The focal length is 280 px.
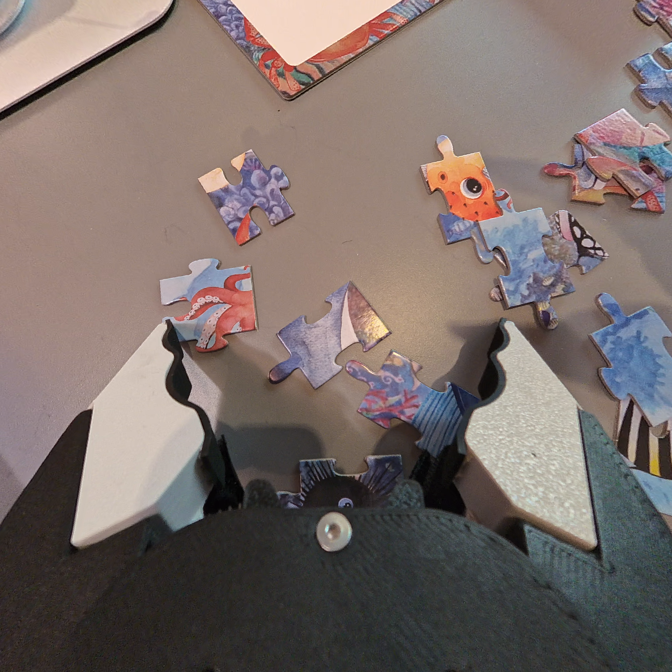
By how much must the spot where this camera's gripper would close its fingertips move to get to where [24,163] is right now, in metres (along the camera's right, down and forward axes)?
(-0.175, -0.082, 0.007)

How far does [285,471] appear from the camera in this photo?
12.9 centimetres

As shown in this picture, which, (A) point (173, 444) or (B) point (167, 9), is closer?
(A) point (173, 444)

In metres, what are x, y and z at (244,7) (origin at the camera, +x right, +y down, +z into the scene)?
(-0.056, -0.202, 0.173)

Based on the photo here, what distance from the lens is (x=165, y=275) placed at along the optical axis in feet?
0.481

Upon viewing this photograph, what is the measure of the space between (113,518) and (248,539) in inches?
1.13

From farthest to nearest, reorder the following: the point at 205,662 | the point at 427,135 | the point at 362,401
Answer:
the point at 427,135 > the point at 362,401 > the point at 205,662

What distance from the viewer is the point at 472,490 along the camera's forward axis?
0.215 feet

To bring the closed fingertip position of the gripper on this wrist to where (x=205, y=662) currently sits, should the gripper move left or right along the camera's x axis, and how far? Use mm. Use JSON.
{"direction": "left", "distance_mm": 17}

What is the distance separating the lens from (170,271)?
0.147 m

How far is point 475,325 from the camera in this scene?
0.139m

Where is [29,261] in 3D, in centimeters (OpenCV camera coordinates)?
(-16.1, -3.9, 14.8)

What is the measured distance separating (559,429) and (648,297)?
127mm

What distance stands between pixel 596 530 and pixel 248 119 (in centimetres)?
21.7

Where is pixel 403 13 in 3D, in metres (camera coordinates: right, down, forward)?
(0.041, -0.194, 0.170)

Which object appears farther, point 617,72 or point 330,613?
point 617,72

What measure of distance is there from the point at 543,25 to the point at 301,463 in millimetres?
282

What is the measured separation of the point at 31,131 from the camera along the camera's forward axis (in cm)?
16.2

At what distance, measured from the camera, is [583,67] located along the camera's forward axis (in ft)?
0.532

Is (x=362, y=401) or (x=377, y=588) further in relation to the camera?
(x=362, y=401)

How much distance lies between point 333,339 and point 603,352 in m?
0.129

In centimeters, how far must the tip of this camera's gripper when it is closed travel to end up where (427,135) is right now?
10.9

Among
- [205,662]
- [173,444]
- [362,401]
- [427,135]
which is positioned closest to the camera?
[205,662]

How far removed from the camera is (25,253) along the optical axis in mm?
149

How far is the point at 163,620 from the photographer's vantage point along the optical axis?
40mm

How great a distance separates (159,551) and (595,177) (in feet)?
0.757

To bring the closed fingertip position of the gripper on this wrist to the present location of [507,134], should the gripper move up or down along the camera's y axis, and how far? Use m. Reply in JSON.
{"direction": "up", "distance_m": 0.096}
